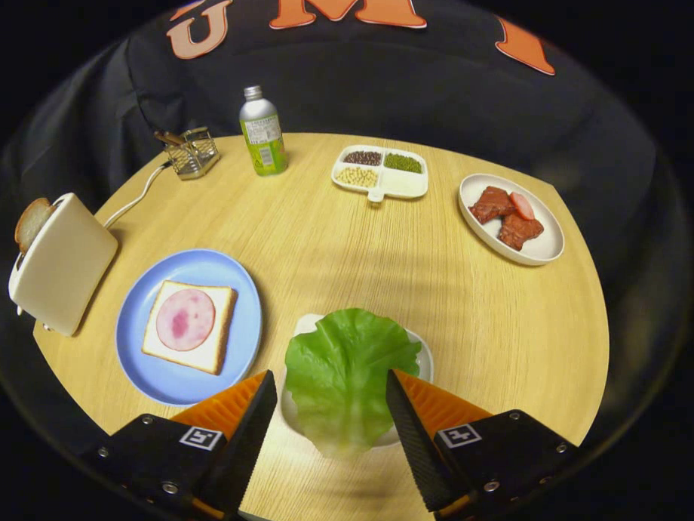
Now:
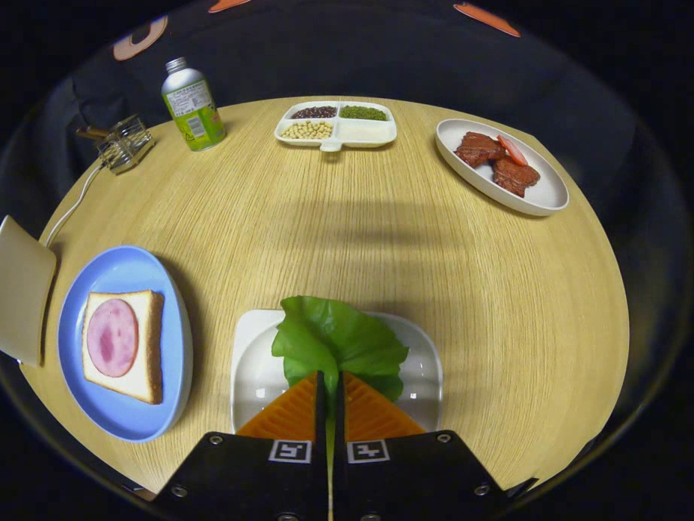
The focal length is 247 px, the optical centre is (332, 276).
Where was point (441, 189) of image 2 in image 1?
[455, 239]
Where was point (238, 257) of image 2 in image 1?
[299, 274]
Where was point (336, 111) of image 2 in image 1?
[381, 158]
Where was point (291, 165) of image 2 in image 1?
[343, 206]
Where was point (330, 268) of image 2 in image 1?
[366, 291]
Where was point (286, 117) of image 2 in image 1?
[340, 159]
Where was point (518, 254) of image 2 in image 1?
[506, 294]
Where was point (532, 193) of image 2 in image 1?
[530, 245]
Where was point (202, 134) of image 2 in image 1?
[270, 163]
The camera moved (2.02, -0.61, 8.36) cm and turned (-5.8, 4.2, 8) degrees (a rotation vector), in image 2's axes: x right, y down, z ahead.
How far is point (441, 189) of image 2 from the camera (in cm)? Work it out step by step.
Match in image 1: (455, 239)
Lens distortion: too large to triangulate
Estimated depth ≈ 23.0 cm
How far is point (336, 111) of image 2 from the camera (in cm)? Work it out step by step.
Match in image 1: (381, 158)
Lens distortion: too large to triangulate
Estimated depth ≈ 29.2 cm
